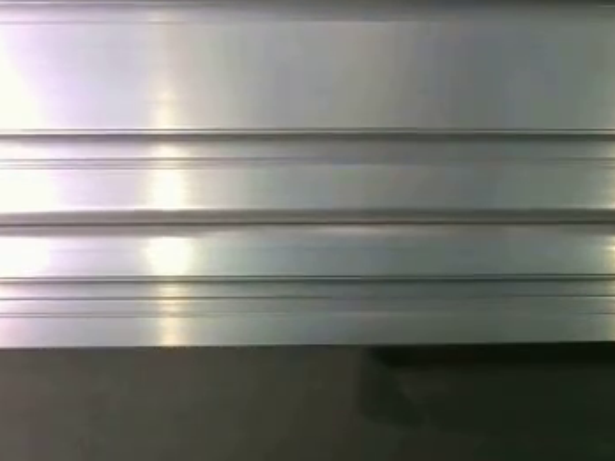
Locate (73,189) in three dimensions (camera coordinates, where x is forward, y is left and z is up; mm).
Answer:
(219, 69, 11)

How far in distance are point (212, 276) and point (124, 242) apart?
29 millimetres

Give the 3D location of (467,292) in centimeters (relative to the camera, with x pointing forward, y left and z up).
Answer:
(22.6, -5.3, -2.0)

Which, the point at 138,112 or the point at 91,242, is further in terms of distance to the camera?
the point at 91,242

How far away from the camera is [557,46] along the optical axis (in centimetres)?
19.9

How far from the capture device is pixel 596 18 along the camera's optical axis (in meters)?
0.197

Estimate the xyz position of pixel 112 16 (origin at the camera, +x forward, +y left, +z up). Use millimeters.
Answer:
(207, 53, 58)

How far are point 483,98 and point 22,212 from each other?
14.2 cm

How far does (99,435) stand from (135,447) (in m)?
0.011

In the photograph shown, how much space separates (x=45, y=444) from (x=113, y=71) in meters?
0.106

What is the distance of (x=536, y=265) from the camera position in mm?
224

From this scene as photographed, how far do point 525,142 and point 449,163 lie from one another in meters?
0.023

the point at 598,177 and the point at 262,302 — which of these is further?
the point at 262,302

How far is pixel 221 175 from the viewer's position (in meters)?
0.215

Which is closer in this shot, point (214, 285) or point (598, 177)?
point (598, 177)

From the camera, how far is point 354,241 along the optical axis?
0.736 ft

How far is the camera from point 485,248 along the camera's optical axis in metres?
0.224

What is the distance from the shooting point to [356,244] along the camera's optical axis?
8.85 inches

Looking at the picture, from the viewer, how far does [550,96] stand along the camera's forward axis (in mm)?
201

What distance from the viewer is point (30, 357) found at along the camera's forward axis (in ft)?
0.710

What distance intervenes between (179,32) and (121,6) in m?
0.017
